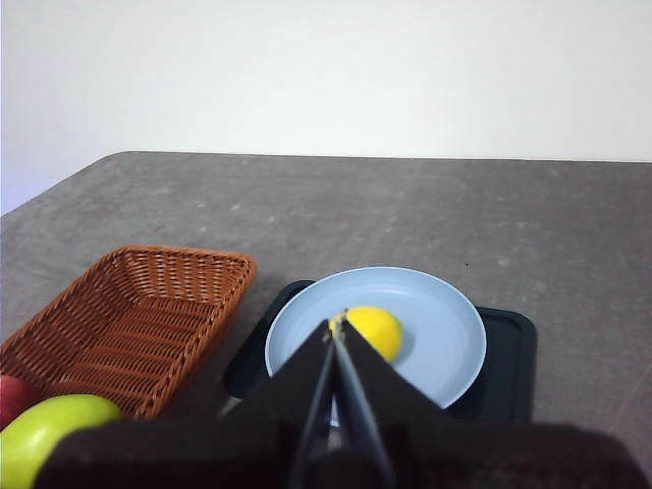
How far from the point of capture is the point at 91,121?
39.16 inches

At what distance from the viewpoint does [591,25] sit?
1.961 ft

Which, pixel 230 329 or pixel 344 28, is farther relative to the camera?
pixel 344 28

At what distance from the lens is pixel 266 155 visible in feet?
2.928

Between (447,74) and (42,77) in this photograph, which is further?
(42,77)

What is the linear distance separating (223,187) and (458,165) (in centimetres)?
39.7

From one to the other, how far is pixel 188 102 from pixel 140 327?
0.529 meters

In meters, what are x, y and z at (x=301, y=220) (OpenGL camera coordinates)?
(-0.048, 0.033, -0.669)

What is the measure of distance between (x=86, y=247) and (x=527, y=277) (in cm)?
60.9

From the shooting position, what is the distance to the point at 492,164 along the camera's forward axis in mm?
732

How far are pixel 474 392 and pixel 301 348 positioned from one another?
32.1 centimetres

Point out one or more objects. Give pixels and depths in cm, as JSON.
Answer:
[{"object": "basket", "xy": [142, 321], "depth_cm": 51.1}, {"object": "plate", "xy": [439, 336], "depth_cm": 43.1}, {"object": "lemon", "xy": [377, 329], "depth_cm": 39.0}]

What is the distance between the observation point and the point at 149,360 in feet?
1.503

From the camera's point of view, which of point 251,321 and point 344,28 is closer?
point 251,321

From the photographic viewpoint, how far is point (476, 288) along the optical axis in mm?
498

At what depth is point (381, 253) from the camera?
1.888 feet

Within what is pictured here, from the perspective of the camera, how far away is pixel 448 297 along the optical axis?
17.72 inches

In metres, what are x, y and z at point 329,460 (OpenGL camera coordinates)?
(-0.001, -0.037, -0.078)
